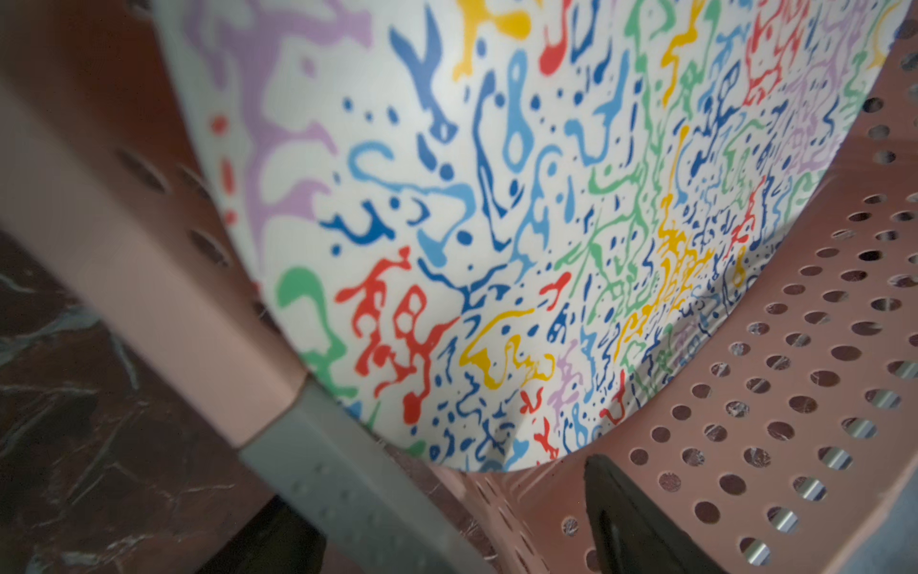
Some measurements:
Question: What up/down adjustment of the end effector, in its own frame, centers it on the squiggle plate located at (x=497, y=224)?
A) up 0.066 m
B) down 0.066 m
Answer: A)

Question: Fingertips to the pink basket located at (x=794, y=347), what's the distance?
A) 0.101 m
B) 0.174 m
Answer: B)

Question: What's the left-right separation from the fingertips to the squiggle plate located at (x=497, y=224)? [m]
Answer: Right 0.009 m.

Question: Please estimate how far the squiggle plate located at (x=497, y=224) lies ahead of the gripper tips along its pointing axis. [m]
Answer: 0.011 m.

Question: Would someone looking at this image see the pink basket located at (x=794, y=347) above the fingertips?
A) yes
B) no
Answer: A)

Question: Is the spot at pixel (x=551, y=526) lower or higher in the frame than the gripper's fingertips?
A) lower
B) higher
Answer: A)

